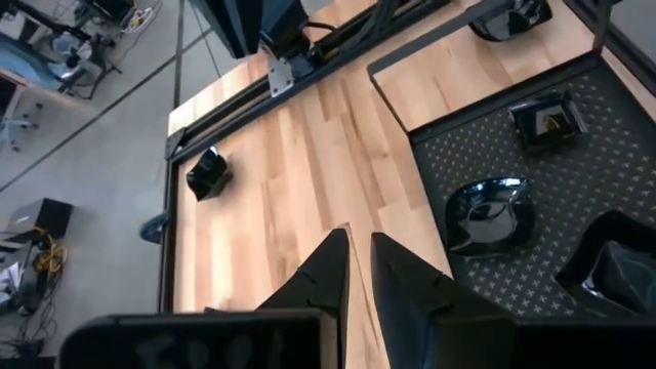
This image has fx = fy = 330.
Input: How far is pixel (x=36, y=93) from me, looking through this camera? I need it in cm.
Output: 423.3 centimeters
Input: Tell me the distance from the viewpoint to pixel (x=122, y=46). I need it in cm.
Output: 361.0 centimeters
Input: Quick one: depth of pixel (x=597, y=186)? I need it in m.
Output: 0.335 meters
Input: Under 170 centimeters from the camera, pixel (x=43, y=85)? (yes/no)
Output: no
